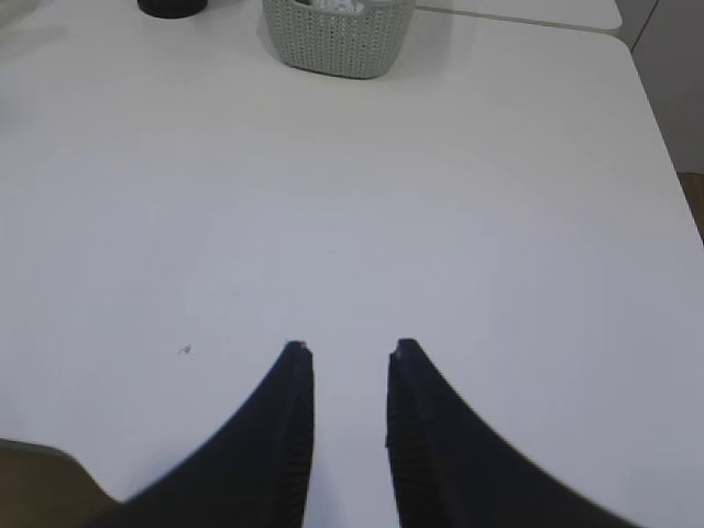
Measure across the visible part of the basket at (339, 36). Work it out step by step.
Real size ≈ 13.5 cm
Edge pixels: (271, 40), (403, 40)
Size in pixels = 403 - 271 = 132 px
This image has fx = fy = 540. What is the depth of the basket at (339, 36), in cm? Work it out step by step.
Depth = focal length × real size / size in pixels = 540 × 13.5 / 132 = 55.2 cm
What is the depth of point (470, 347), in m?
0.375
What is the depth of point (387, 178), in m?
0.477
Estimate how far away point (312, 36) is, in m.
0.532
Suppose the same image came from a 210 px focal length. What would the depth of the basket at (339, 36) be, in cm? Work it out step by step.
Depth = focal length × real size / size in pixels = 210 × 13.5 / 132 = 21.5 cm
